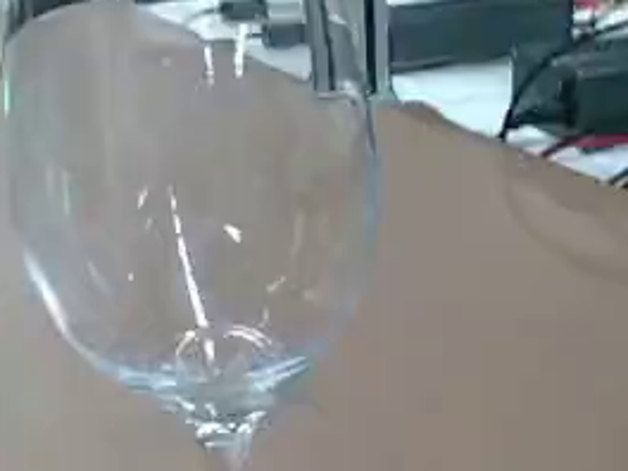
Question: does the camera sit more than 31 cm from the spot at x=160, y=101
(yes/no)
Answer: No

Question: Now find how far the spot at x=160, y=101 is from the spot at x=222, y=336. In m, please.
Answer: About 0.048 m.

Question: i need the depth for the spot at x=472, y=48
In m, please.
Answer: The spot at x=472, y=48 sits about 1.086 m away.

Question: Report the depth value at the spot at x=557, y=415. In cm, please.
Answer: Depth: 37.2 cm.

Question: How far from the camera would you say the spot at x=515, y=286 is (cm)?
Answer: Depth: 49.5 cm.

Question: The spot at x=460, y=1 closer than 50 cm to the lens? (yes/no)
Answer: No

